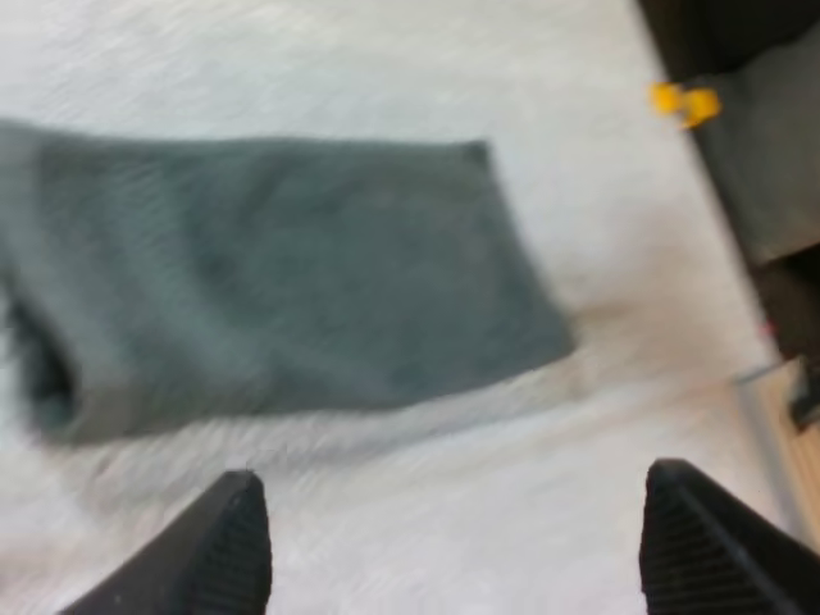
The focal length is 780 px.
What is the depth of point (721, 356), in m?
0.607
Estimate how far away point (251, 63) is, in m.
0.391
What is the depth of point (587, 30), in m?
0.639
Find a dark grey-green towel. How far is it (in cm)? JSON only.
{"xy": [249, 276], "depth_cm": 34.9}
